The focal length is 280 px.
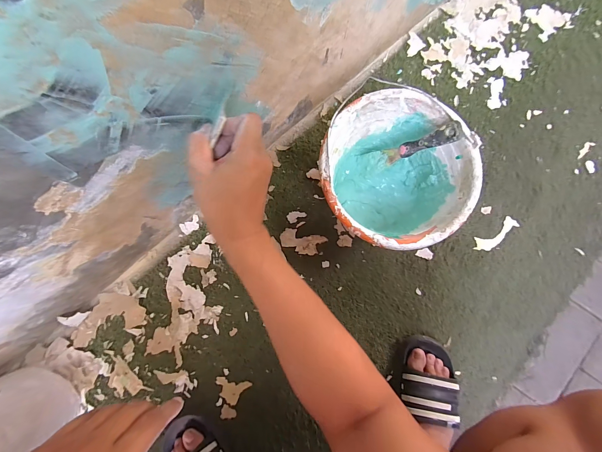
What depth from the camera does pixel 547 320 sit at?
22.14 inches

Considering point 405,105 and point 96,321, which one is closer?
point 405,105

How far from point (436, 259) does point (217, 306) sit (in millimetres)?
448

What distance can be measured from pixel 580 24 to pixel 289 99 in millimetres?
751

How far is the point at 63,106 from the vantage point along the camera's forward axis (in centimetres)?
22.0

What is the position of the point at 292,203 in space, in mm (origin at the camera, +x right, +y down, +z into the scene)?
(-17, -46, 561)

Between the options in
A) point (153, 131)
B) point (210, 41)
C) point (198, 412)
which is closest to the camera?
point (210, 41)

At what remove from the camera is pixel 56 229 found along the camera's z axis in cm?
32.3

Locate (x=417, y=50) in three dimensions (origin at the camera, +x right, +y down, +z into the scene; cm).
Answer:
(25.4, -38.3, 60.5)

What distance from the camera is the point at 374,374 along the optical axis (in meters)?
0.280

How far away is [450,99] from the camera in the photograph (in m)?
0.608

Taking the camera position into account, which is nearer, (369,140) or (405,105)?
(405,105)

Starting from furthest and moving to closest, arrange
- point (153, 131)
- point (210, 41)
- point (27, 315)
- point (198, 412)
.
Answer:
point (198, 412), point (27, 315), point (153, 131), point (210, 41)

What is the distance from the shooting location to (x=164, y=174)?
386 mm

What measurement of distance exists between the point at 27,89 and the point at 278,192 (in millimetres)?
396

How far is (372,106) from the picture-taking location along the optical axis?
0.447m

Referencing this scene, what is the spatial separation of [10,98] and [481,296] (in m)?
0.708

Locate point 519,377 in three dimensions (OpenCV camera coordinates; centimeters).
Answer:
(44.1, 30.5, 55.9)

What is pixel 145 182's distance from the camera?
14.66 inches

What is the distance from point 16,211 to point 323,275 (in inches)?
17.30

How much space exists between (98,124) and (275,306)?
0.240 meters

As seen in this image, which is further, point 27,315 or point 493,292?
point 493,292

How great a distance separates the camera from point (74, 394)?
509 millimetres
